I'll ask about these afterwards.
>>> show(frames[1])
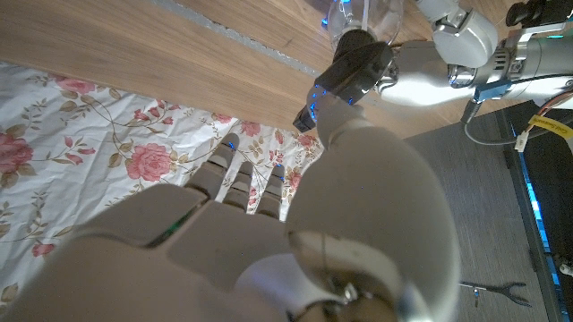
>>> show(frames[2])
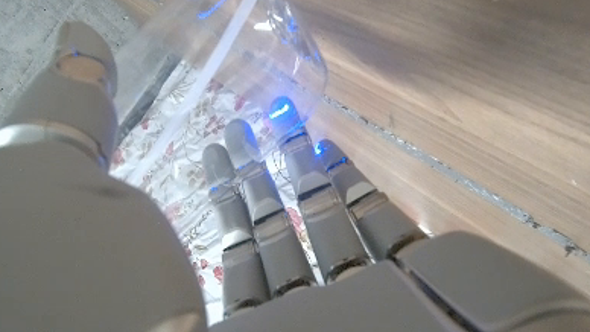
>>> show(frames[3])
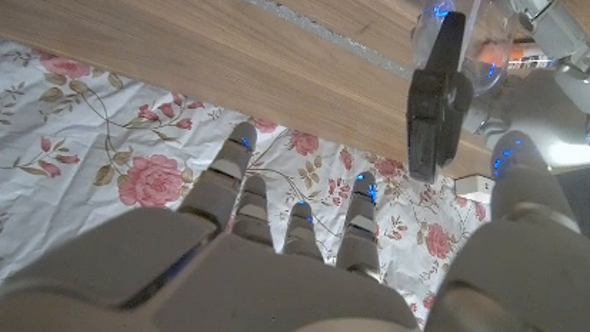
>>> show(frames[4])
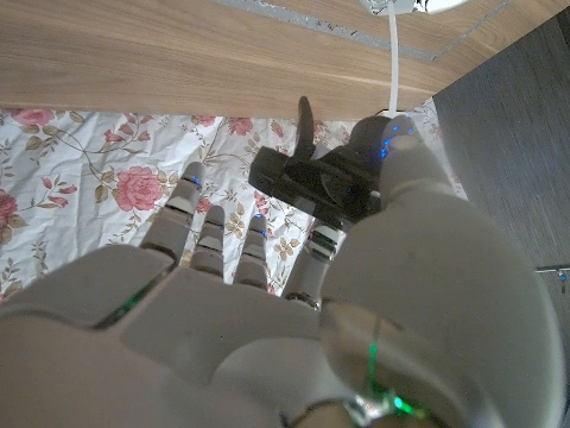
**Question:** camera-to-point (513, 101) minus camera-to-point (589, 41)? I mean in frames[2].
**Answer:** Just about 4.4 centimetres.

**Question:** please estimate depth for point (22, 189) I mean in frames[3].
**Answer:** Roughly 46.5 centimetres from the viewpoint.

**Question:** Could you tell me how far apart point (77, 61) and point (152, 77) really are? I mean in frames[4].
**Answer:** Straight line: 10.0 centimetres.

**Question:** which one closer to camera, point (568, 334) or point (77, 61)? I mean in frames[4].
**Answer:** It's point (77, 61).

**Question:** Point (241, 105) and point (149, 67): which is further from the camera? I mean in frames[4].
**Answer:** Point (241, 105) is further.

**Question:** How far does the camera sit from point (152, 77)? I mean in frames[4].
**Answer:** Roughly 44.9 centimetres from the viewpoint.

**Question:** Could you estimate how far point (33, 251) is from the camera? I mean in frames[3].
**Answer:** I'd say 45.1 centimetres.

